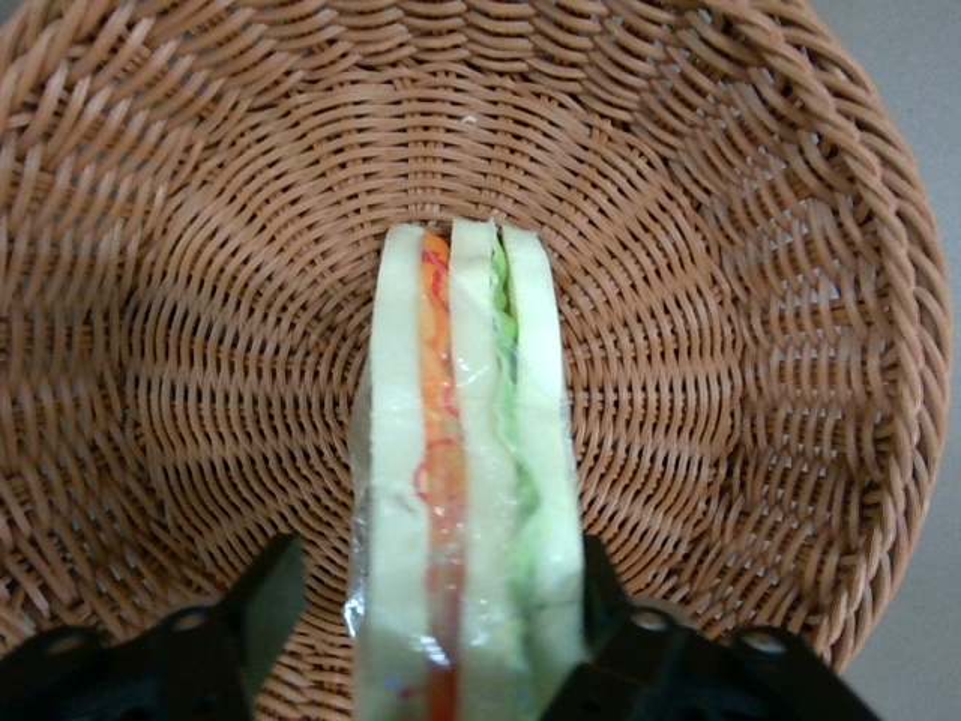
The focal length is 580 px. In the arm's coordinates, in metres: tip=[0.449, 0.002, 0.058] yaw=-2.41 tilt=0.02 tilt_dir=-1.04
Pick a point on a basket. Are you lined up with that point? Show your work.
Basket: pixel (723, 299)
Going straight down, the gripper lands at: (441, 554)
Error right in the image ~ 0.095 m
Error up in the image ~ 0.070 m
Image right, in the arm's axes = (cos(yaw), sin(yaw)) = (cos(-2.41), sin(-2.41)) = (-0.744, -0.668)
Image up, in the arm's axes = (-sin(yaw), cos(yaw)) = (0.668, -0.744)
Move = error right * image right + error up * image up = 0.095 * (-0.744, -0.668) + 0.070 * (0.668, -0.744) = (-0.024, -0.116) m
Goal = tip + move = (0.449, 0.002) + (-0.024, -0.116) = (0.425, -0.114) m
Distance to move = sqrt((-0.024)**2 + (-0.116)**2) = 0.118 m
Lined up (within 0.02 m)? 0.118 >= 0.02, so no
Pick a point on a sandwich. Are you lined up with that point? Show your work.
Sandwich: pixel (466, 511)
Going straight down, the gripper lands at: (441, 554)
Error right in the image ~ 0.008 m
Error up in the image ~ 0.022 m
Image right, in the arm's axes = (cos(yaw), sin(yaw)) = (cos(-2.41), sin(-2.41)) = (-0.744, -0.668)
Image up, in the arm's axes = (-sin(yaw), cos(yaw)) = (0.668, -0.744)
Move = error right * image right + error up * image up = 0.008 * (-0.744, -0.668) + 0.022 * (0.668, -0.744) = (0.009, -0.022) m
Goal = tip + move = (0.449, 0.002) + (0.009, -0.022) = (0.458, -0.020) m
Distance to move = sqrt(0.009**2 + (-0.022)**2) = 0.024 m
Lined up (within 0.02 m)? 0.024 >= 0.02, so no
